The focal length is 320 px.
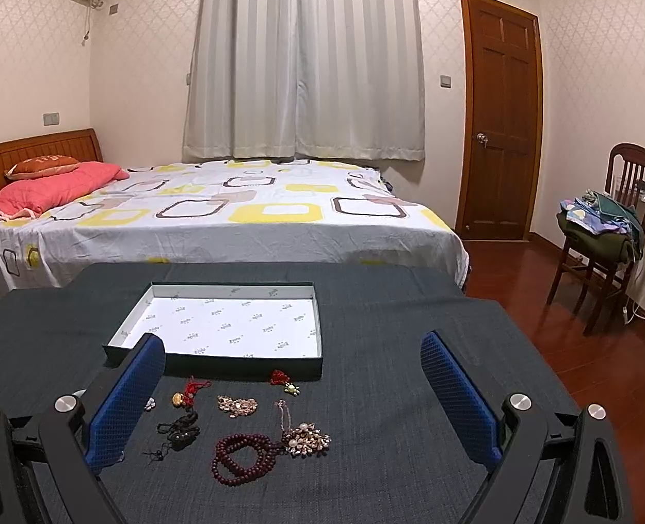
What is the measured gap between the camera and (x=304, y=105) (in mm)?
1910

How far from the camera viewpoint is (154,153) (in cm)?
201.2

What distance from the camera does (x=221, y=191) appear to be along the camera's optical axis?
1.195 m

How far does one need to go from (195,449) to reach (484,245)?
8.321 feet

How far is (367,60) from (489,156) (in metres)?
1.175

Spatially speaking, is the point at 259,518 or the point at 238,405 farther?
the point at 238,405

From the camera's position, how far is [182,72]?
70.65 inches

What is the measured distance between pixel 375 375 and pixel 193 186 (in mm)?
1177

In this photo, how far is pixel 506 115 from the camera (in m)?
1.997

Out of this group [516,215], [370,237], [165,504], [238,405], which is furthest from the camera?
[516,215]

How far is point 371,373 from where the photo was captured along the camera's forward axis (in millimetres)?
420

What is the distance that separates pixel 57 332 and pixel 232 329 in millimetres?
347

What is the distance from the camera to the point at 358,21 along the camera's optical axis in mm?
1652

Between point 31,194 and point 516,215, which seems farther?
point 516,215

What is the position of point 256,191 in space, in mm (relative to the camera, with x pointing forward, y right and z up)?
(1159, -247, 266)

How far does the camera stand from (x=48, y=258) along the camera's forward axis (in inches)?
29.83

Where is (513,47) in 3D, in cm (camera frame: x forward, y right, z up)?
(176.5, 160.3, 168.7)

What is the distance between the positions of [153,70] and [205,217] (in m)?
1.795

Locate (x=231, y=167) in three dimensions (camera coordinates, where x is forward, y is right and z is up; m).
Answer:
(1.805, -0.544, 0.574)

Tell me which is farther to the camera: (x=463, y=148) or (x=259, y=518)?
(x=463, y=148)

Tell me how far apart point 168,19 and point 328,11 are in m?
1.179

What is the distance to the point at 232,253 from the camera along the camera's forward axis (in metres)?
0.790

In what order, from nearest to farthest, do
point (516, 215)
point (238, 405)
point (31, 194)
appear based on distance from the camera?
point (238, 405) < point (31, 194) < point (516, 215)
